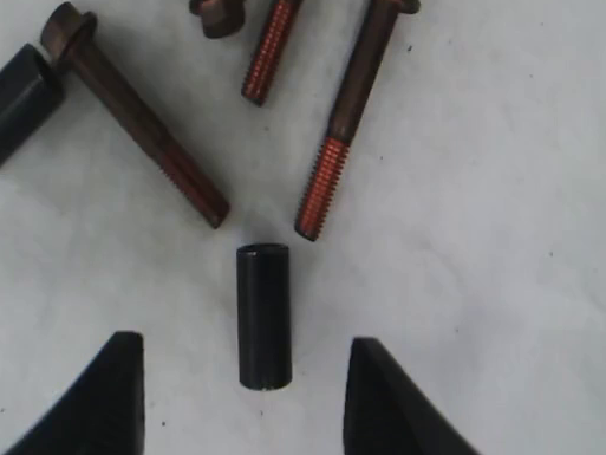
Tell me the width of the black sleeve in the real world. Give it in cm. 1.5 centimeters.
Measure longest side of the black sleeve. Give it in cm. 4.2 centimeters.
